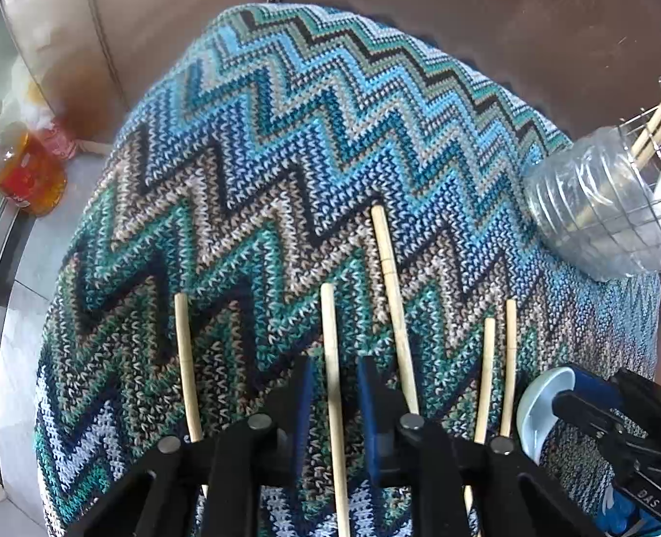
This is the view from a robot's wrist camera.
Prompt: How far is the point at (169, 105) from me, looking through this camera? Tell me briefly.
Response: It's about 12.4 cm away.

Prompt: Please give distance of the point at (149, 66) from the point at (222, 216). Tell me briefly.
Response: roughly 36.5 cm

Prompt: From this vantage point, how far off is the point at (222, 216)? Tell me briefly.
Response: It's about 12.6 cm away.

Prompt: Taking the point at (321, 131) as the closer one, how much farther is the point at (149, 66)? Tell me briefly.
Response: 13.6 cm behind.

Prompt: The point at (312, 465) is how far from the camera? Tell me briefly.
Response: Approximately 11.1 cm.

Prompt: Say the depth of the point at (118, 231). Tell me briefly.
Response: Roughly 10.8 cm from the viewpoint.

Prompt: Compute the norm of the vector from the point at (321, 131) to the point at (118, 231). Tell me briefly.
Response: Around 11.2 cm.

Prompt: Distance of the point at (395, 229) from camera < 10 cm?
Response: no

